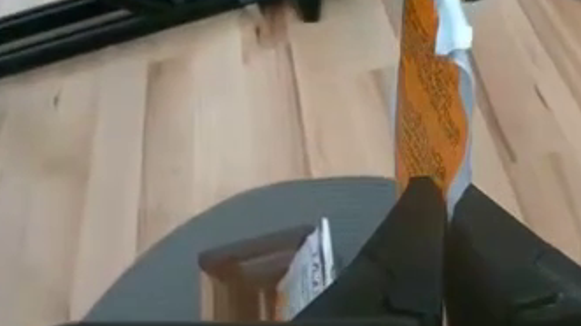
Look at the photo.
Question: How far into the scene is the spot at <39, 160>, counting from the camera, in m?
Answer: The spot at <39, 160> sits about 0.531 meters away.

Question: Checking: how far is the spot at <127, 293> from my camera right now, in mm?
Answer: Somewhere near 426 millimeters.

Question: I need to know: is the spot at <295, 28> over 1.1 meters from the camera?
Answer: nope

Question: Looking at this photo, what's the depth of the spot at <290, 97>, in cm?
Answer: About 48.5 centimeters from the camera.

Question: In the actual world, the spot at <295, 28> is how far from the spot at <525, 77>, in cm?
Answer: My estimate is 21.8 centimeters.

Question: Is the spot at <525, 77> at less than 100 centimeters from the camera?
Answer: yep

